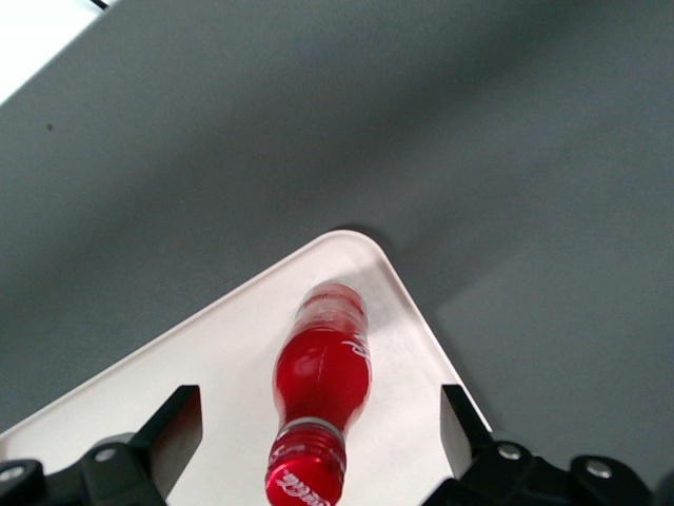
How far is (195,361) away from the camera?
0.320 metres

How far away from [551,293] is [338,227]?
0.171 metres

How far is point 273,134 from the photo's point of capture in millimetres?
293

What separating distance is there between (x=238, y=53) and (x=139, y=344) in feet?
0.764

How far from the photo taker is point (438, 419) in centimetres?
32.5

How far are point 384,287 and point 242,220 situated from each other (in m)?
0.118

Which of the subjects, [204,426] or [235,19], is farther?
[204,426]

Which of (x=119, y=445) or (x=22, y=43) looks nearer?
(x=119, y=445)

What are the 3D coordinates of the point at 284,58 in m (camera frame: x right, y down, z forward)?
(-0.040, -0.137, 0.285)

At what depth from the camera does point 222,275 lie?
0.310 m

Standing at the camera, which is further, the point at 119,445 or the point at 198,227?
the point at 198,227

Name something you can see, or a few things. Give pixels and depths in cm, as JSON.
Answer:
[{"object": "tray", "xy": [234, 401], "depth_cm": 32.5}, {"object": "coke bottle", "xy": [320, 386], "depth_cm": 17.7}]

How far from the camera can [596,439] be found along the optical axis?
0.330 metres

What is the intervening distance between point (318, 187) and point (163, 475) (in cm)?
21.9

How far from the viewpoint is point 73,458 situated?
33.6 cm

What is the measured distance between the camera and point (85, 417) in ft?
1.080

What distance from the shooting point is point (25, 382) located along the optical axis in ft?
1.066

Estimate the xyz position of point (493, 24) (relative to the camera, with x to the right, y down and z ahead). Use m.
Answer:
(0.106, -0.160, 0.281)
